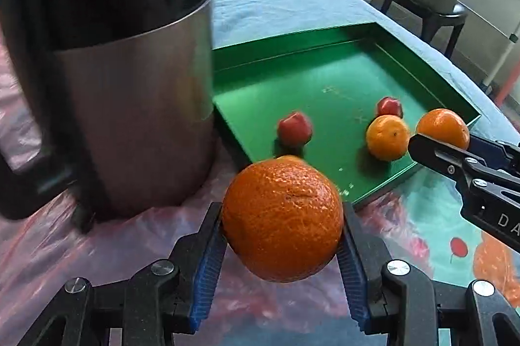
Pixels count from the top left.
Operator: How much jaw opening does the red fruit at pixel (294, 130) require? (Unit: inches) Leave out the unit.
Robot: 1.3
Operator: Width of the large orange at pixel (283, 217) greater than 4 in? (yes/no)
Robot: no
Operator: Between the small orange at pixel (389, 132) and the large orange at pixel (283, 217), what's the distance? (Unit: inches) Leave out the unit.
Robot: 8.3
